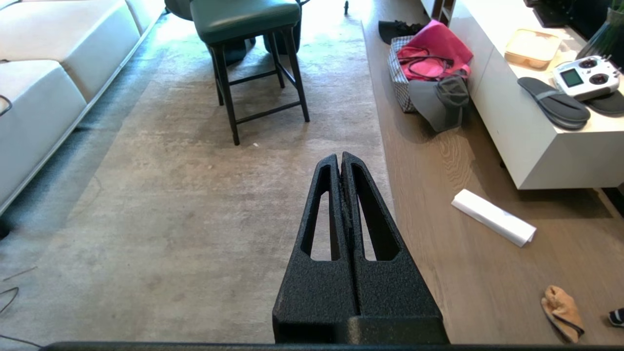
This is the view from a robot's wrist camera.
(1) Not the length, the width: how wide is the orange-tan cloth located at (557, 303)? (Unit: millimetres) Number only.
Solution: 90
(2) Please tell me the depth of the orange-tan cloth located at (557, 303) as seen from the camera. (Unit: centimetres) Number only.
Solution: 99.7
